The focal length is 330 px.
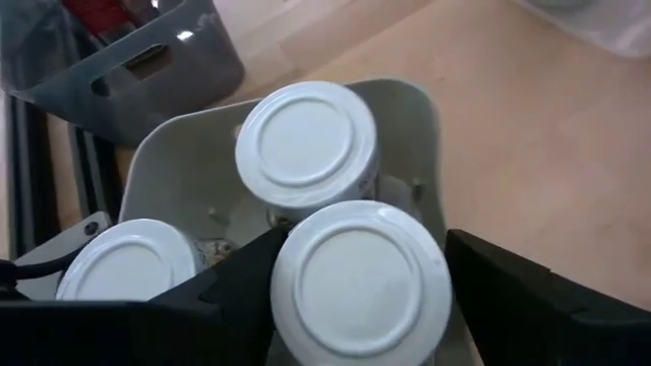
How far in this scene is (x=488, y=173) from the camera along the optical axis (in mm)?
204

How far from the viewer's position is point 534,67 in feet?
0.74

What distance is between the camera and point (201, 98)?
270mm

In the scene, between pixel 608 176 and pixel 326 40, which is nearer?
pixel 608 176

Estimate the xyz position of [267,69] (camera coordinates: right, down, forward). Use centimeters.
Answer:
(-5.3, -10.0, 28.2)

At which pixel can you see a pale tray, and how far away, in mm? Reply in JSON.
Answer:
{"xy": [408, 112], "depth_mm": 151}

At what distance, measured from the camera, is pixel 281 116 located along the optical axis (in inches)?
3.92

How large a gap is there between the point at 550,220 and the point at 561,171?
0.03m

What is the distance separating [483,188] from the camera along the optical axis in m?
0.20

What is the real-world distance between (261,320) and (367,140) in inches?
2.14

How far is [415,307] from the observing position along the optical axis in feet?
0.23

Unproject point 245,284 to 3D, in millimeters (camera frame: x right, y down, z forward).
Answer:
(-18, 21, 70)

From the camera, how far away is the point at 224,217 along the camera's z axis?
214 millimetres

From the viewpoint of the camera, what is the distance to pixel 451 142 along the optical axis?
218 mm

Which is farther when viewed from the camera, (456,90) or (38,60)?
(38,60)

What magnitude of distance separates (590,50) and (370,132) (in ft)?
0.73

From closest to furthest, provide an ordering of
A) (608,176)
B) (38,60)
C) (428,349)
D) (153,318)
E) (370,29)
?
(153,318), (428,349), (608,176), (370,29), (38,60)

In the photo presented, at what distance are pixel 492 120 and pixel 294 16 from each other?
0.646ft
